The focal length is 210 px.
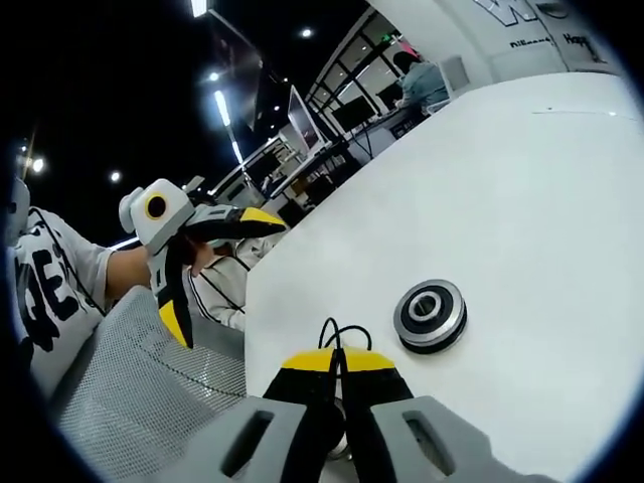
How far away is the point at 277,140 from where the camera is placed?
445.5cm

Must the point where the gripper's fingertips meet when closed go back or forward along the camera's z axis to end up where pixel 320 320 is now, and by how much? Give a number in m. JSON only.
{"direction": "forward", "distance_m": 0.067}

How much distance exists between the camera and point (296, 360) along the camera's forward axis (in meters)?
0.09

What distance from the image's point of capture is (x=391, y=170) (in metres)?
0.40

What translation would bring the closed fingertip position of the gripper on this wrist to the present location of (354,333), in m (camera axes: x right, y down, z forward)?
(0.013, 0.004, 0.028)

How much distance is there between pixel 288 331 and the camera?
212mm

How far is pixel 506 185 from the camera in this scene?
147mm

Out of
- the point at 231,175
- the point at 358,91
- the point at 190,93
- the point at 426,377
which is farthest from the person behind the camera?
the point at 231,175

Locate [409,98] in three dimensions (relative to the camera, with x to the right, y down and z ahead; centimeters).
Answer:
(70.8, -138.3, 151.8)

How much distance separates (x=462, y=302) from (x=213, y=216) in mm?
227

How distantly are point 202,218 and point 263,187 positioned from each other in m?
3.59

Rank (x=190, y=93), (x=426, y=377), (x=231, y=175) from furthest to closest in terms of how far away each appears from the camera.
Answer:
(x=231, y=175)
(x=190, y=93)
(x=426, y=377)

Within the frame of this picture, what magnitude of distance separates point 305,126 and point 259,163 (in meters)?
2.87

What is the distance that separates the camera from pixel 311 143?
0.74m

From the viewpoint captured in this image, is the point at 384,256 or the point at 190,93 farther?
the point at 190,93

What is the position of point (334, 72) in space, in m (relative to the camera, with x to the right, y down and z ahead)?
(0.049, -3.612, 3.305)

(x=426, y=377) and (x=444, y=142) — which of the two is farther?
(x=444, y=142)

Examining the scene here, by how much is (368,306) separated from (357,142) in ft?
7.12

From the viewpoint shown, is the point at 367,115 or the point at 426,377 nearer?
the point at 426,377

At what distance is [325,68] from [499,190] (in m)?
4.75

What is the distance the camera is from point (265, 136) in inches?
174.65

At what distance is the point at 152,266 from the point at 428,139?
55.3 centimetres

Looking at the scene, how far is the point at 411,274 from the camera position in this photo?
162 mm

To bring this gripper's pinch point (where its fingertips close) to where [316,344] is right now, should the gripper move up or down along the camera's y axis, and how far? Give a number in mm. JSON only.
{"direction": "down", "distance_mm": 21}

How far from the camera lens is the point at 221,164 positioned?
4241 millimetres

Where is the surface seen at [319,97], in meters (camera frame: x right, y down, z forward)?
(-0.292, -3.476, 4.017)

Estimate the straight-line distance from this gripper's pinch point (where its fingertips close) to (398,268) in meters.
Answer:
0.09
